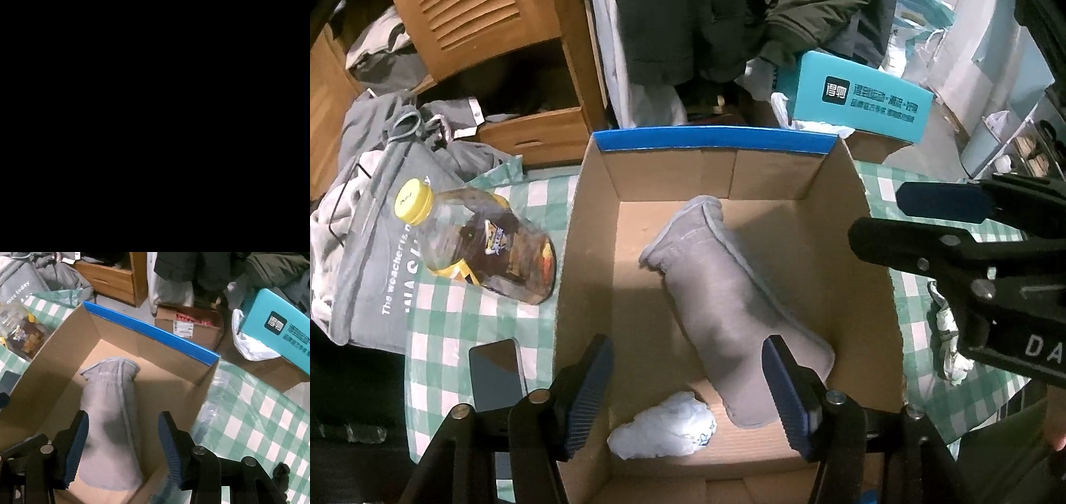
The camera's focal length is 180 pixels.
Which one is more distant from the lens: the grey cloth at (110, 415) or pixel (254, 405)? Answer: pixel (254, 405)
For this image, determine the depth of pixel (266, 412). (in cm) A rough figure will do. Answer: 30
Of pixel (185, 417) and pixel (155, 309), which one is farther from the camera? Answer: pixel (155, 309)
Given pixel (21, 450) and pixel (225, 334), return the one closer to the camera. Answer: pixel (21, 450)
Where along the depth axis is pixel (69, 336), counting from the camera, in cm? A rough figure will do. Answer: 26
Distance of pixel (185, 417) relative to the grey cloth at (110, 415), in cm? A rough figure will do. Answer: 11
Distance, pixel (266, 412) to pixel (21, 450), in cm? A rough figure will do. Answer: 38
